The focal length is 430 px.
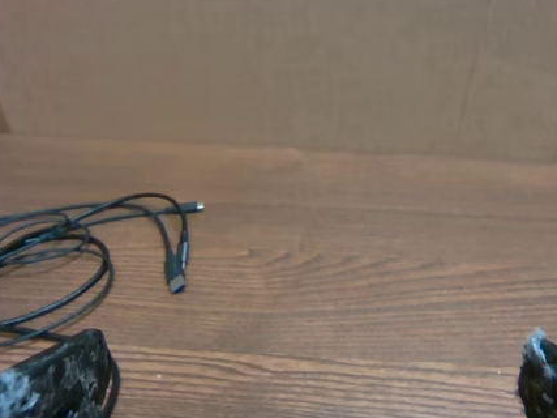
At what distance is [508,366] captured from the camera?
283 mm

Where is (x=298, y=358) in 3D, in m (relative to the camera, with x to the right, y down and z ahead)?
(0.014, 0.105, 0.299)

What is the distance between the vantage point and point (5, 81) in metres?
0.648

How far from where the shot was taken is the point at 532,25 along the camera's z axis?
1.633 feet

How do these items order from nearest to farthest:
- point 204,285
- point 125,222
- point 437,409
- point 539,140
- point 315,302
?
point 437,409 < point 315,302 < point 204,285 < point 125,222 < point 539,140

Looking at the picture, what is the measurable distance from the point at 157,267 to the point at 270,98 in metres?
0.305

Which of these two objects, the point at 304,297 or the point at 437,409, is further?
the point at 304,297

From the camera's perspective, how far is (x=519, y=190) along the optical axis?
0.501 meters

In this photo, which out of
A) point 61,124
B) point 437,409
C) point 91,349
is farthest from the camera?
point 61,124

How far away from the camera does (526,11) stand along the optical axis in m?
0.491

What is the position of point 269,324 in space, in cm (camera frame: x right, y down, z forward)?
(-0.6, 8.9, 32.8)

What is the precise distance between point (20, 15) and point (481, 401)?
69.4 cm

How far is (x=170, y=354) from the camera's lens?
1.005 feet

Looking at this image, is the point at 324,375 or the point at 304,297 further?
the point at 304,297

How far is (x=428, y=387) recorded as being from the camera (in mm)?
273

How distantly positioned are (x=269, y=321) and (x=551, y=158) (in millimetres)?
497

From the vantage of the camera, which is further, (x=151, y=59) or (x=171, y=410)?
(x=151, y=59)

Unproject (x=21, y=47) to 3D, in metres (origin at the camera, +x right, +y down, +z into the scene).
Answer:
(-0.353, -0.223, 0.617)

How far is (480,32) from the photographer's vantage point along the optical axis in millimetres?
510

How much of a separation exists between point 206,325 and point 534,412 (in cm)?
27.1

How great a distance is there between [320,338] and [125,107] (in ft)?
1.559

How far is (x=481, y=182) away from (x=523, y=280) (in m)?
0.196

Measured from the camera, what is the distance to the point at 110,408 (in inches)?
10.72
